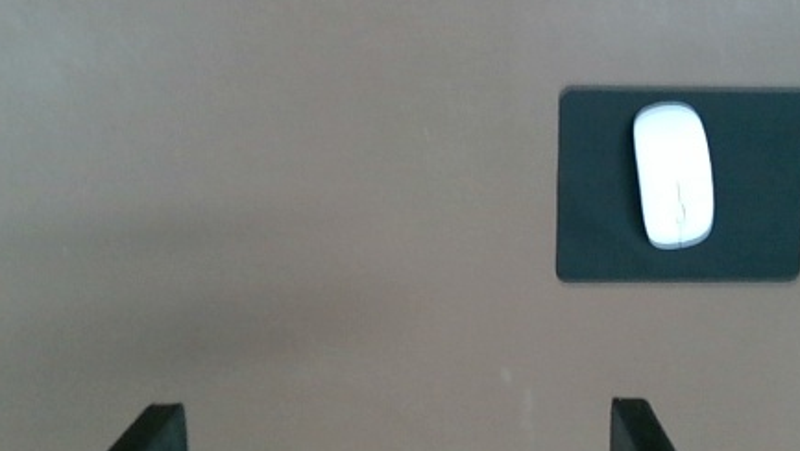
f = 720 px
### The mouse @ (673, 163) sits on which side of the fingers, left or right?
Right

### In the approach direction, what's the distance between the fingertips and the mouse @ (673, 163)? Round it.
16 inches

